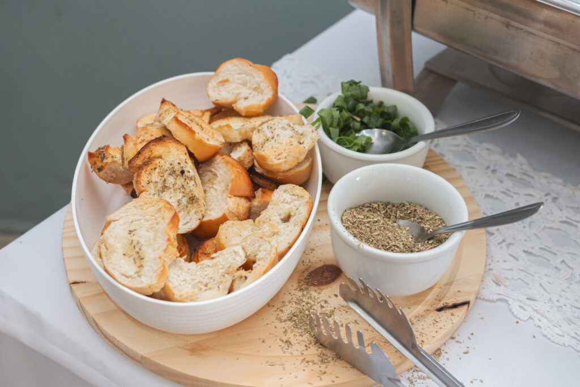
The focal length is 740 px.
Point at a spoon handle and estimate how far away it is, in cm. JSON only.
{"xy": [492, 220], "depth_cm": 50.7}
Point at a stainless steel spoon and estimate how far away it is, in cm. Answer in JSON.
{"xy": [399, 144], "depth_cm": 62.2}
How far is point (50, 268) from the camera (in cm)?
57.0
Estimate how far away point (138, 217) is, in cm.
50.6
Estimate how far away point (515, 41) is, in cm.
57.1
